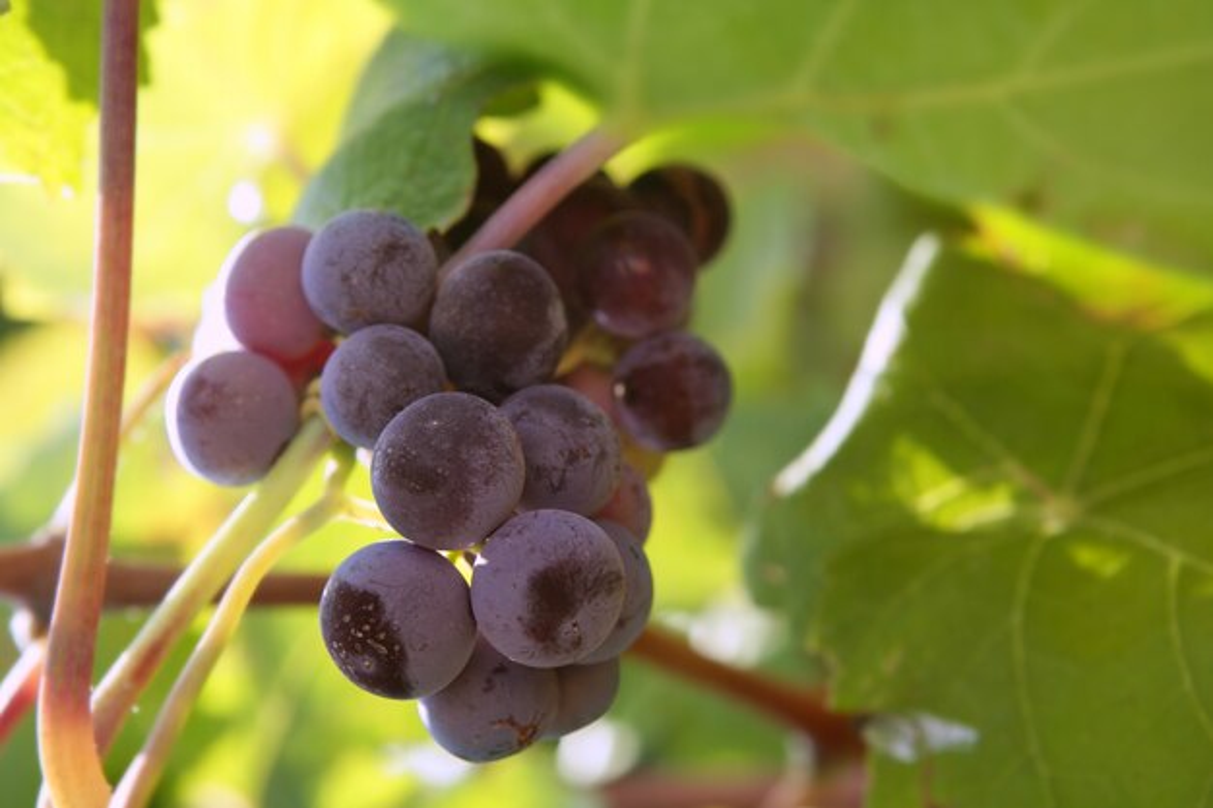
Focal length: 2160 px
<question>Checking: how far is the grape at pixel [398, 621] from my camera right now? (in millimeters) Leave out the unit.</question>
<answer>222</answer>
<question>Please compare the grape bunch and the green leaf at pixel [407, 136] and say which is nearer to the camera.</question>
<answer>grape bunch</answer>
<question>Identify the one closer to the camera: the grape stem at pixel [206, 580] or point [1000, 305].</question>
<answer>grape stem at pixel [206, 580]</answer>
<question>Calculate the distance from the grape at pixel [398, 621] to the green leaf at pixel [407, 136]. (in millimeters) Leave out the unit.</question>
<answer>84</answer>
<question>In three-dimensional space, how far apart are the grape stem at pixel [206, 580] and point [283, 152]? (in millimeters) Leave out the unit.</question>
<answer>130</answer>
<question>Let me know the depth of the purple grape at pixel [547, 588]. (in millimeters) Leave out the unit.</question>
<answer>221</answer>
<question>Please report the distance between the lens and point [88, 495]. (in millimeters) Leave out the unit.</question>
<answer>240</answer>
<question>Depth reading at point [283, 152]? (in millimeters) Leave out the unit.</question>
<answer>362</answer>
